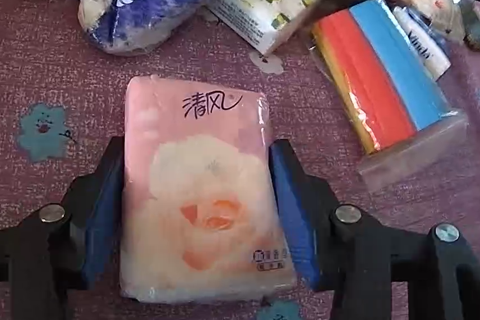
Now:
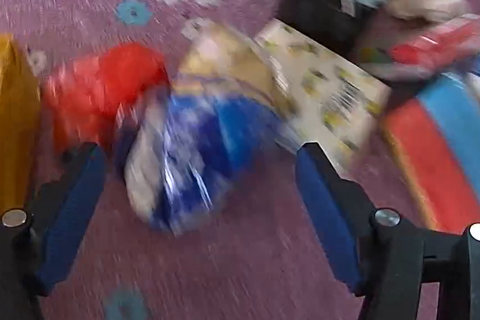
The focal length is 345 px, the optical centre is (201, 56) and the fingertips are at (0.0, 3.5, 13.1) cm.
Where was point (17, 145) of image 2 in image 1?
out of view
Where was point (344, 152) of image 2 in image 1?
[278, 21]
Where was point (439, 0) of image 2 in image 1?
out of view
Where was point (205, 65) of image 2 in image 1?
out of view
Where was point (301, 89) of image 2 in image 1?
out of view
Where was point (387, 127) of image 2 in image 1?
[315, 23]
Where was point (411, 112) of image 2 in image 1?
[340, 15]
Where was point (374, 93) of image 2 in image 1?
out of view
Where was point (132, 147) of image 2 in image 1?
out of view
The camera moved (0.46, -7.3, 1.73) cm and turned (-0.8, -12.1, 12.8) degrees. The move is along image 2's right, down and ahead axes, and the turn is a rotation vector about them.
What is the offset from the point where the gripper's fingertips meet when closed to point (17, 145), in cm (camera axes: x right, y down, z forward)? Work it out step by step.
Same point in image 1: out of view, so can't triangulate
Estimated depth ≈ 14.0 cm
Right of the camera ≈ -8.5 cm
Down from the camera ≈ 4.1 cm
From the fingertips = (right, down, depth) - fingertips = (-8.5, 4.1, 14.0) - (0.0, 3.5, 13.1) = (-8.5, 0.6, 0.9) cm
Between the fingers? no
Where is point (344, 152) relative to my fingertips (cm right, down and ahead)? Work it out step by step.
Same point in image 1: (278, 21)
Lens distortion: large, but it has little effect on this depth
Without the rotation = (278, 21) rotated by (0.8, 12.1, -12.8) degrees = (348, -12)
Shift in y = -12 - 152 = -164 px
Pixels from centre = -12 - 56 = -68 px
Depth = (focal length × move down - pixels from centre × move ahead) / shift = (345 × (-7.3) - (-68) × 1.73) / (-164) = (-2518.5 - (-117.64)) / (-164) = -2400.86 / (-164) = 14.6 cm
Right of the camera ≈ 6.6 cm
Down from the camera ≈ 4.4 cm
From the fingertips = (right, down, depth) - fingertips = (6.6, 4.4, 14.6) - (0.0, 3.5, 13.1) = (6.6, 0.9, 1.5) cm
Between the fingers? no
